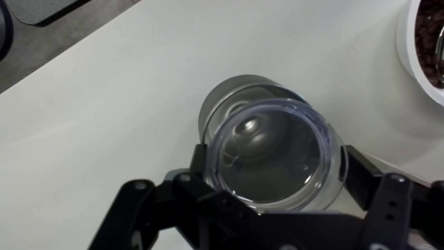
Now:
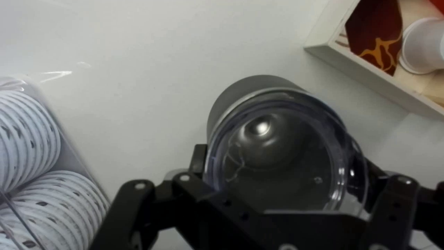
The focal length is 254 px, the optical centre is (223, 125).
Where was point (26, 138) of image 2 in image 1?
out of view
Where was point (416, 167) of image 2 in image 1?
out of view
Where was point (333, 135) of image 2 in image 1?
moved
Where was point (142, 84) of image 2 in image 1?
out of view
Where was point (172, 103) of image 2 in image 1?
out of view
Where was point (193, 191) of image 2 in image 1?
on the gripper
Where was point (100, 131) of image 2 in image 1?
out of view
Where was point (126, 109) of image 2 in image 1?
out of view
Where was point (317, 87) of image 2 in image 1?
out of view
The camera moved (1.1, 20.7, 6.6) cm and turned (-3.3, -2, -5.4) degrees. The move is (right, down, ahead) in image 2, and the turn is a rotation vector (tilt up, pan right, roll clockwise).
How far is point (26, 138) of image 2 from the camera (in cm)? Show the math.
Match in image 1: out of view, so can't triangulate
Depth ≈ 22.2 cm
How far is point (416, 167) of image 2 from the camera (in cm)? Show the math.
Match in image 1: out of view, so can't triangulate
Depth ≈ 27.4 cm
